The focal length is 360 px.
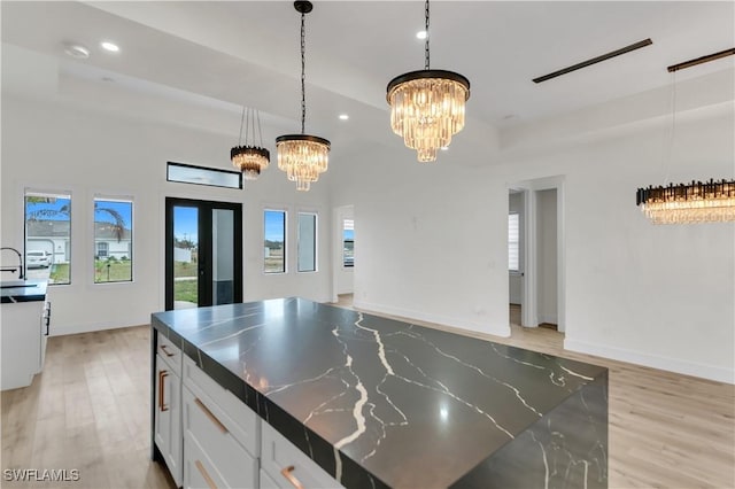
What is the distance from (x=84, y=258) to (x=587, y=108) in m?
7.33

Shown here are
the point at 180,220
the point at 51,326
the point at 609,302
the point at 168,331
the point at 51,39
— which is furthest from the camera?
the point at 180,220

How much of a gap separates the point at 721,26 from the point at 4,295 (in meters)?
6.40

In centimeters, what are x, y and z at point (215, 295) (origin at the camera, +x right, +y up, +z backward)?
(-297, -100, -704)

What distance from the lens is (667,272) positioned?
4047mm

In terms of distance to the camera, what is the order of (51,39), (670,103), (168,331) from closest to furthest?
(168,331) < (51,39) < (670,103)

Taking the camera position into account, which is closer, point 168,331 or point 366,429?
point 366,429

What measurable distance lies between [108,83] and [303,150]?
15.6ft

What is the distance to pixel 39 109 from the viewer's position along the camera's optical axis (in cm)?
526

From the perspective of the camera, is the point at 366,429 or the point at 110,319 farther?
the point at 110,319

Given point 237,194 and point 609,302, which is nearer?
point 609,302

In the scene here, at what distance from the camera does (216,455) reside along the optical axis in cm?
144

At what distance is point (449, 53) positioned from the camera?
310 cm

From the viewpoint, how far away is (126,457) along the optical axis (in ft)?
7.79

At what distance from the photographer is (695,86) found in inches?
136

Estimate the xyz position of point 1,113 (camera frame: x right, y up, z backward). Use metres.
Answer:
(-5.08, 1.83, -5.00)

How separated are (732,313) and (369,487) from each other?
476cm

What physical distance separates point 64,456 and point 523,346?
4888 mm

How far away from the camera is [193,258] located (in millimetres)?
6762

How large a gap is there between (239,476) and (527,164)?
17.2 feet

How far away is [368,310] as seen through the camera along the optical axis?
24.9 ft

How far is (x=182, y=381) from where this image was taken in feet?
6.02

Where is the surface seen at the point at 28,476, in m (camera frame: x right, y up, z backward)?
(-2.05, -1.40, -2.17)
